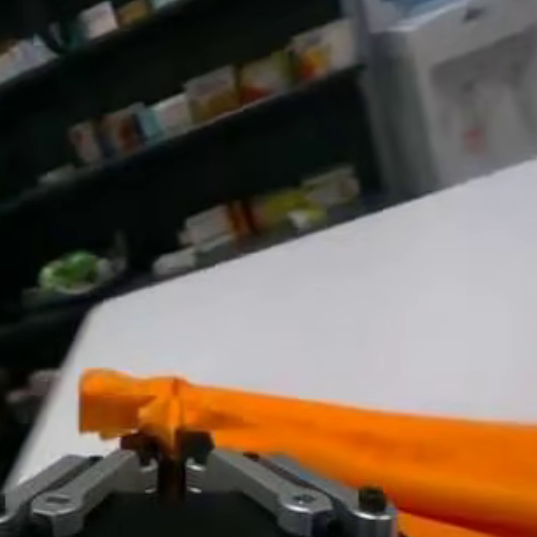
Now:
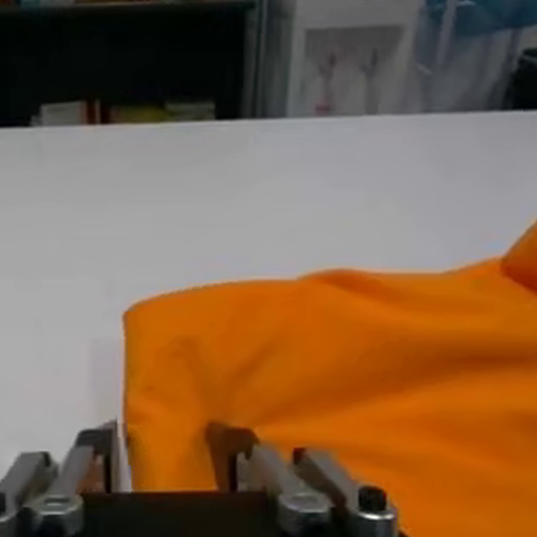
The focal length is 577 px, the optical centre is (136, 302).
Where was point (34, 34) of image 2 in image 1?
[163, 161]
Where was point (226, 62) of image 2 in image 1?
[350, 123]
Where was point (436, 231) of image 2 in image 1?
out of view
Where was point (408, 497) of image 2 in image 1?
out of view
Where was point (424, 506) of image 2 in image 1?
out of view
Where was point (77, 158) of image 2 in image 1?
[280, 284]
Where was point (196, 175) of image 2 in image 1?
[410, 272]
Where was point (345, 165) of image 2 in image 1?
out of view
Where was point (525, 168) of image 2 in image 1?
out of view
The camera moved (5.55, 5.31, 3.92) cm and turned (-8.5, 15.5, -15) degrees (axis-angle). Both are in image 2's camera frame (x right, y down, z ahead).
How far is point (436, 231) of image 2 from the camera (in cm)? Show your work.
Match in image 1: out of view, so can't triangulate
Depth ≈ 39.4 cm
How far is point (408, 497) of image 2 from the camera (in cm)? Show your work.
Match in image 1: out of view, so can't triangulate
Depth ≈ 23.8 cm
